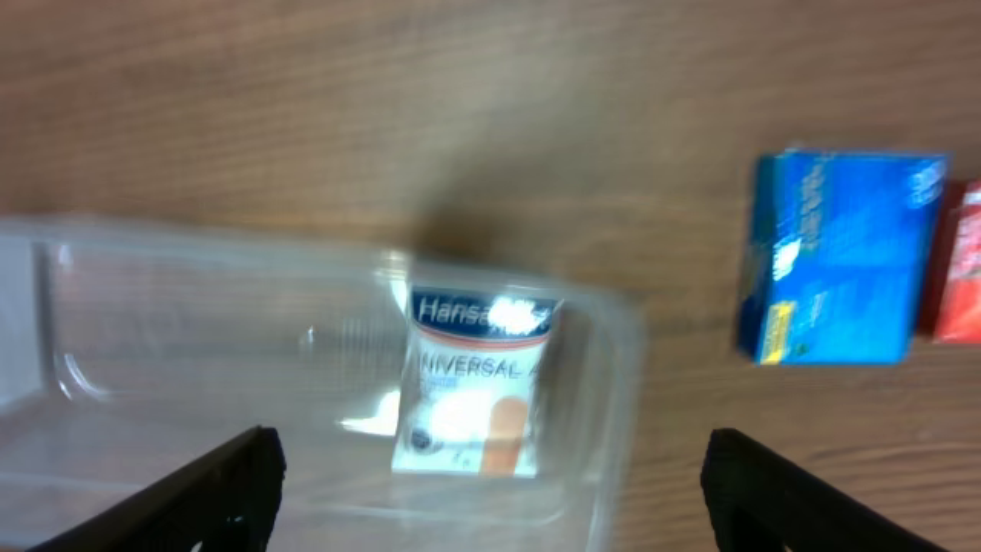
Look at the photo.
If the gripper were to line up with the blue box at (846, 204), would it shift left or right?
From what I can see, right.
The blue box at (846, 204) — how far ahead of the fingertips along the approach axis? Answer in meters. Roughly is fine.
I'd say 0.17 m.
